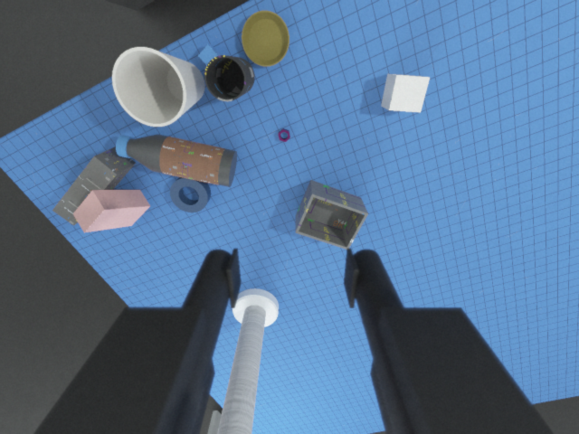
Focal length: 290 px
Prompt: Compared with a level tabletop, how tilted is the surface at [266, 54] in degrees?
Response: 1

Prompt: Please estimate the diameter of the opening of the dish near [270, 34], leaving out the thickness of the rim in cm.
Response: 6

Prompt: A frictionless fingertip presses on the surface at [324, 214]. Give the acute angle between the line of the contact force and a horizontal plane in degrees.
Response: 90

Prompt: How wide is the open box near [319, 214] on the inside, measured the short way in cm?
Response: 6

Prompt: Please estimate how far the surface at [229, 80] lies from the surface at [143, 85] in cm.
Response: 11

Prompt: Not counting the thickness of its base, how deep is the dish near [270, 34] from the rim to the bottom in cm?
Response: 1

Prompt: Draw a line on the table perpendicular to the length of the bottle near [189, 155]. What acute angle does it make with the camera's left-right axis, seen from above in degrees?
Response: 81

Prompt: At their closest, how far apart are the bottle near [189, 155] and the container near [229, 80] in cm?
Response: 7

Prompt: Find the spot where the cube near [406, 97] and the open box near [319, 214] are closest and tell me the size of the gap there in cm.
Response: 13

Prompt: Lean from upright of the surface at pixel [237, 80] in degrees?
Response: 90

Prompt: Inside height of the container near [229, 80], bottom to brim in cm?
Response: 7

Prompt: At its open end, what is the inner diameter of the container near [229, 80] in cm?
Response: 4

